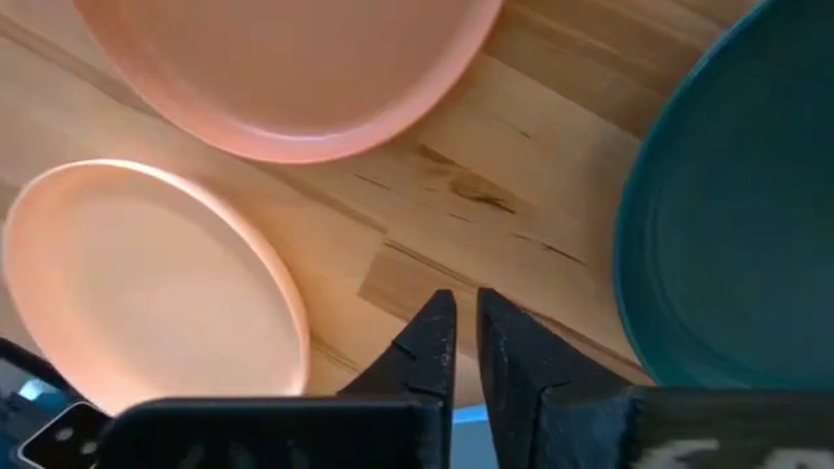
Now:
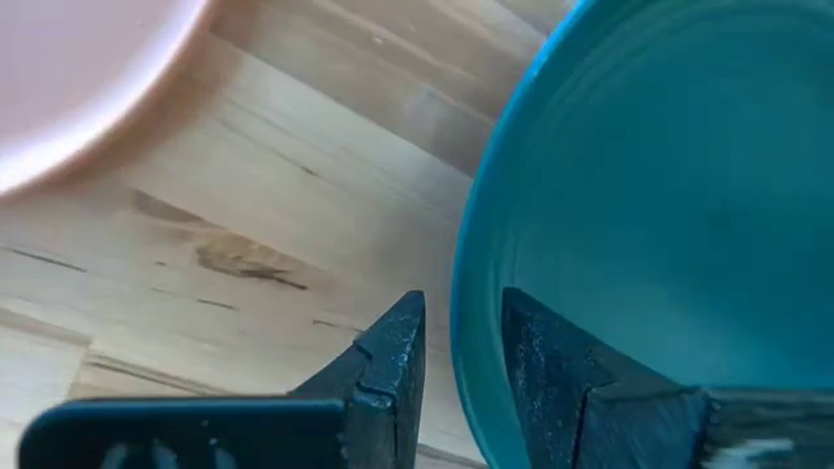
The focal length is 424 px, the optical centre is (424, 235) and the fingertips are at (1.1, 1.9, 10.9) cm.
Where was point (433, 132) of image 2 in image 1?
[615, 107]
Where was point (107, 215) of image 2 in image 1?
[403, 158]
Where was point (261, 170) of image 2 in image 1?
[495, 133]
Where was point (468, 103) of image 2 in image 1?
[645, 85]
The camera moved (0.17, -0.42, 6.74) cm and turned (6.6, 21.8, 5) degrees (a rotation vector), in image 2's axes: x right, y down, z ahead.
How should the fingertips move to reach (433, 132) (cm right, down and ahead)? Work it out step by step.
In image 1: (615, 107)
Lens distortion: small
Corrected for the turn = (615, 107) rotated by (-6.6, -21.8, -5) degrees = (431, 160)
Parallax in y = 160 − 132 = 28 px
Pixels from centre = 160 − 235 = -75 px
Depth = (focal length × move down − pixels from centre × move ahead) / parallax = (424 × (-0.42) − (-75) × 6.74) / 28 = (-178.08 − (-505.5)) / 28 = 327.42 / 28 = 11.7 cm
Right of the camera = (x − centre x) × depth / focal length = (433 − 424) × 11.7 / 424 = 0.2 cm
Down from the camera = (y − centre y) × depth / focal length = (132 − 235) × 11.7 / 424 = -2.8 cm
From the fingertips = (right, down, depth) − fingertips = (0.2, -2.8, 11.7) − (1.1, 1.9, 10.9) = (-0.9, -4.7, 0.8) cm
Between the fingers? no
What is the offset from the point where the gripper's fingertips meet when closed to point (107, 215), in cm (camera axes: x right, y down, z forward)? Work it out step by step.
In image 1: (403, 158)
Lens distortion: small
Corrected for the turn = (403, 158) rotated by (-6.6, -21.8, -5) degrees = (226, 213)
Parallax in x = 226 − 107 = 119 px
Pixels from centre = 226 − 424 = -198 px
Depth = (focal length × move right − pixels from centre × move ahead) / parallax = (424 × 0.17 − (-198) × 6.74) / 119 = (72.08 − (-1334.52)) / 119 = 1406.6 / 119 = 11.8 cm
Right of the camera = (x − centre x) × depth / focal length = (107 − 424) × 11.8 / 424 = -8.8 cm
Down from the camera = (y − centre y) × depth / focal length = (215 − 235) × 11.8 / 424 = -0.6 cm
From the fingertips = (right, down, depth) − fingertips = (-8.8, -0.6, 11.8) − (1.1, 1.9, 10.9) = (-9.9, -2.5, 0.9) cm
Between the fingers? no
